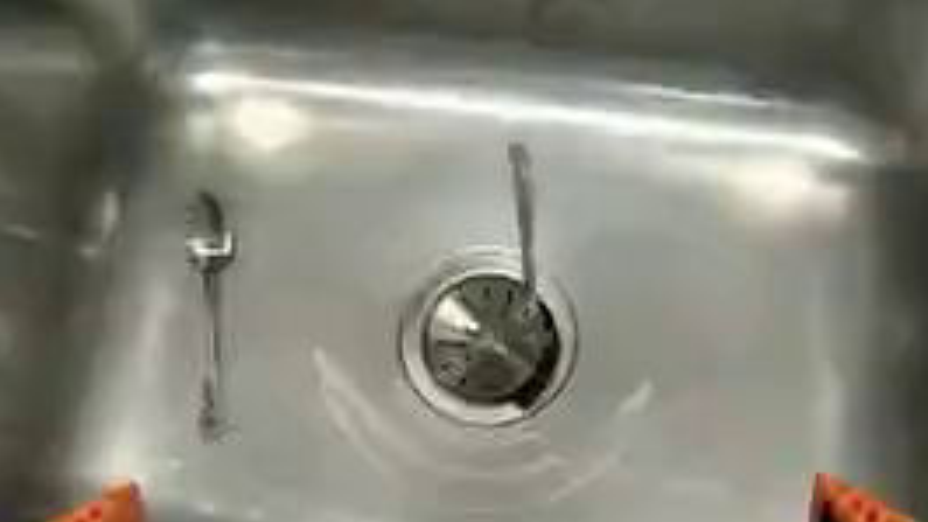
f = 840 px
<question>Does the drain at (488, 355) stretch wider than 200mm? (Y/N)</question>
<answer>N</answer>
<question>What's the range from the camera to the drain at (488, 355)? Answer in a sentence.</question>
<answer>From the lens, the drain at (488, 355) is about 54.5cm away.</answer>
